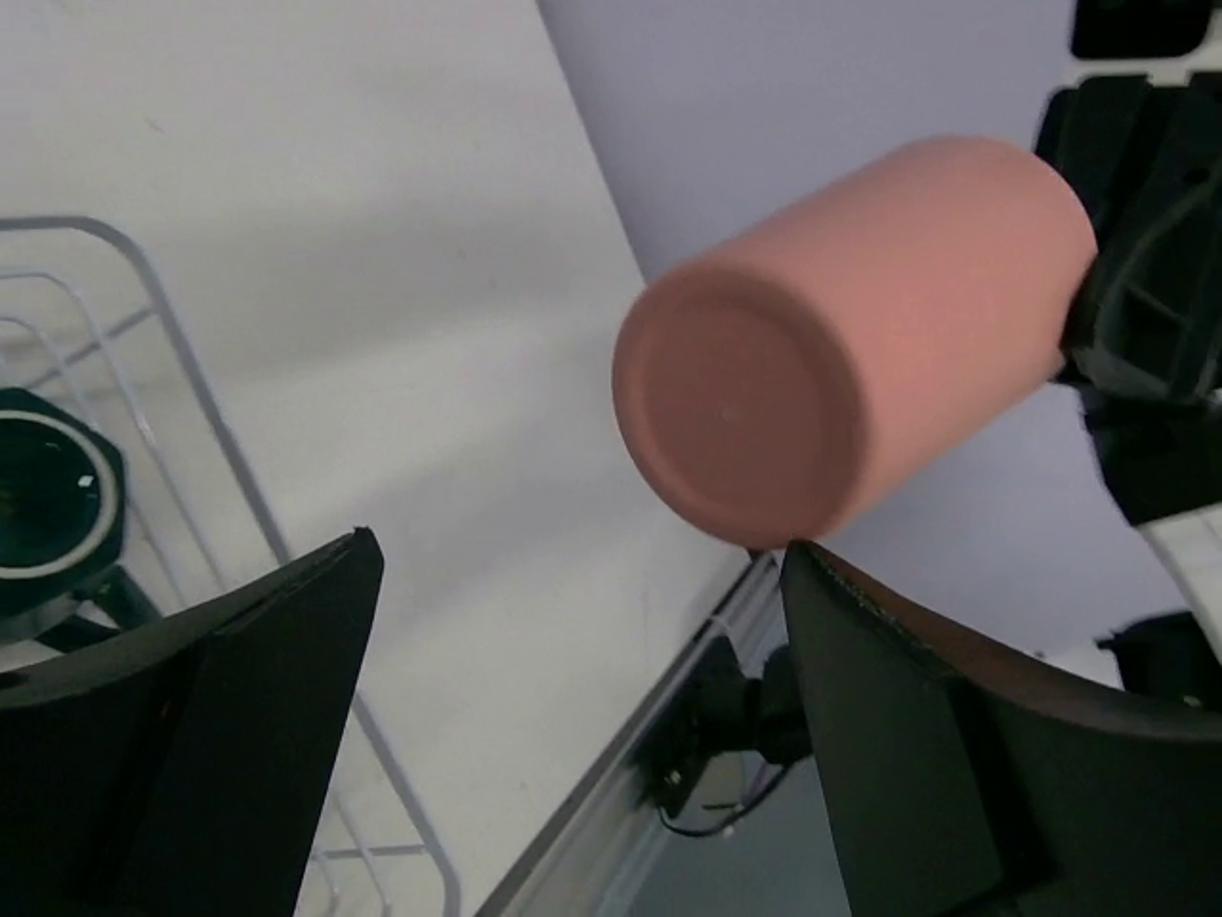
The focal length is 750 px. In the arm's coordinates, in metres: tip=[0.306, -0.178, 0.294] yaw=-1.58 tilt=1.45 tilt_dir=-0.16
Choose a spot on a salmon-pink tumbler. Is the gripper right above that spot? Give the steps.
Salmon-pink tumbler: at (804, 363)
Where the gripper would land: (52, 698)
Offset right in the image ≈ -0.002 m
Offset up in the image ≈ 0.022 m
Image right, in the arm's axes = (cos(yaw), sin(yaw)) = (cos(-1.58), sin(-1.58)) = (-0.009, -1.000)
Image up, in the arm's axes = (-sin(yaw), cos(yaw)) = (1.000, -0.009)
Move = offset right · image right + offset up · image up = -0.002 · (-0.009, -1.000) + 0.022 · (1.000, -0.009) = (0.022, 0.002) m
Target = tip + move = (0.306, -0.178) + (0.022, 0.002) = (0.328, -0.176) m
Distance to move = √(0.022² + 0.002²) = 0.022 m
Lined up (within 0.02 m)? 0.022 ≥ 0.02, so no
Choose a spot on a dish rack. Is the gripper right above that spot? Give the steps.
Dish rack: at (205, 549)
Where the gripper would land: (52, 698)
Offset right in the image ≈ 0.040 m
Offset up in the image ≈ 0.077 m
Image right, in the arm's axes = (cos(yaw), sin(yaw)) = (cos(-1.58), sin(-1.58)) = (-0.009, -1.000)
Image up, in the arm's axes = (-sin(yaw), cos(yaw)) = (1.000, -0.009)
Move = offset right · image right + offset up · image up = 0.040 · (-0.009, -1.000) + 0.077 · (1.000, -0.009) = (0.077, -0.041) m
Target = tip + move = (0.306, -0.178) + (0.077, -0.041) = (0.383, -0.219) m
Distance to move = √(0.077² + (-0.041)²) = 0.087 m
Lined up (within 0.02 m)? 0.087 ≥ 0.02, so no
